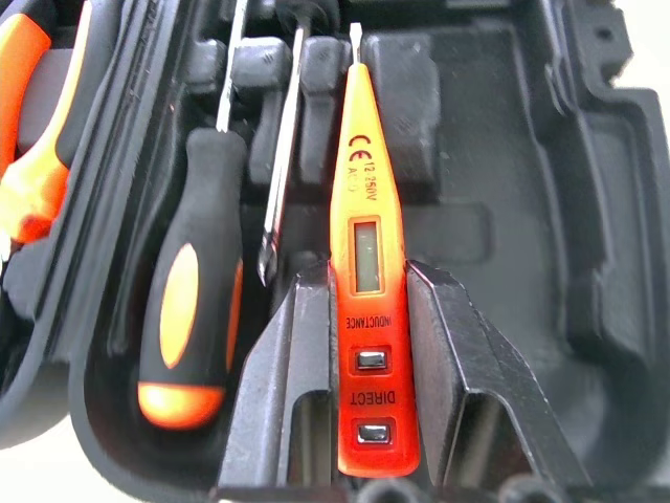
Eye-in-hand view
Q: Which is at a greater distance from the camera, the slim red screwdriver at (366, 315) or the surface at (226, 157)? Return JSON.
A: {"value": "surface at (226, 157)"}
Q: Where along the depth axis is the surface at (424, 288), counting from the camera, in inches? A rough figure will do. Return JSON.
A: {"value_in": 3}
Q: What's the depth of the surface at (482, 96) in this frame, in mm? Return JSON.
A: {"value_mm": 141}
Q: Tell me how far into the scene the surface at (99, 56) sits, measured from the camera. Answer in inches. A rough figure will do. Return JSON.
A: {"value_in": 6}
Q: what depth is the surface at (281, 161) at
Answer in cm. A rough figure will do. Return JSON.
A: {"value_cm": 13}
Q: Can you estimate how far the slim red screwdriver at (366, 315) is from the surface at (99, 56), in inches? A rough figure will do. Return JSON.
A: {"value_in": 5}
